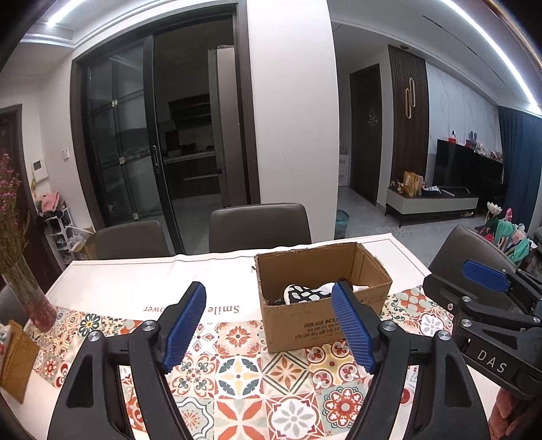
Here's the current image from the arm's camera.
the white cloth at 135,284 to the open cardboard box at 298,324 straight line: 534 millimeters
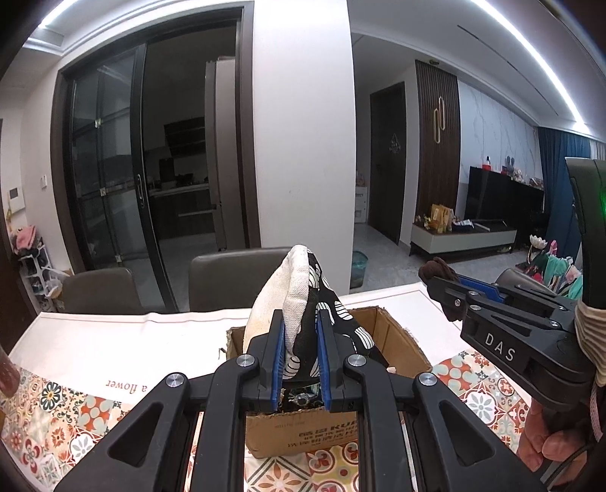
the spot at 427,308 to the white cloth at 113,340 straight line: 844 millimeters
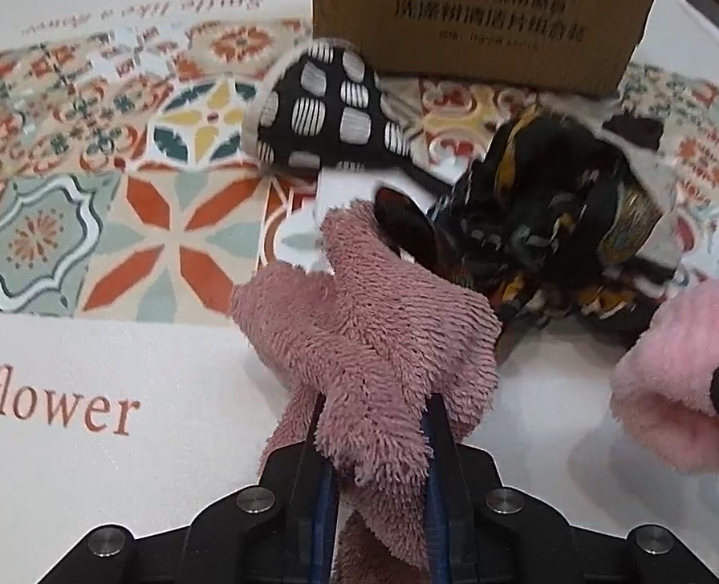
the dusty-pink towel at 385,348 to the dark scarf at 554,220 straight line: 101 millimeters
